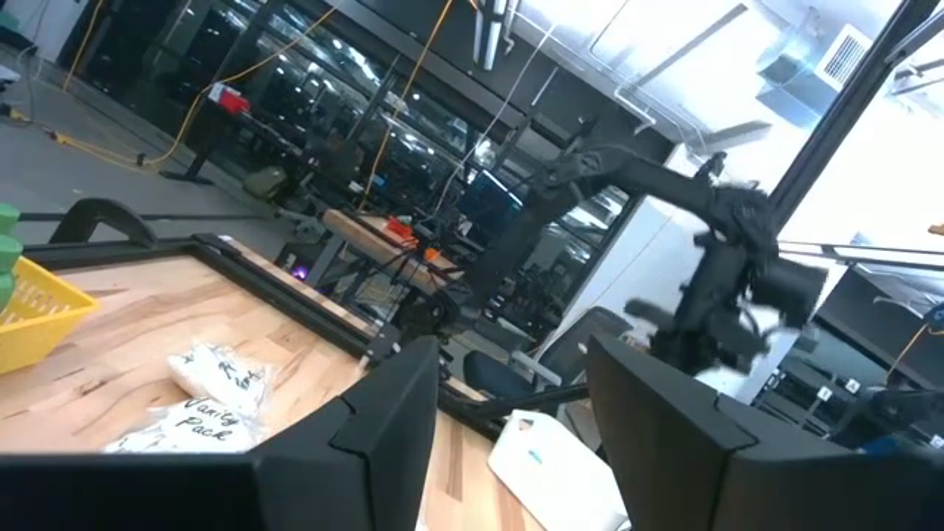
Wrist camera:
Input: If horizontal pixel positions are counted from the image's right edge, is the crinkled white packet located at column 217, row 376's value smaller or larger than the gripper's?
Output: Larger
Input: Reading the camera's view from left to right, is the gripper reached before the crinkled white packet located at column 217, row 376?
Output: No
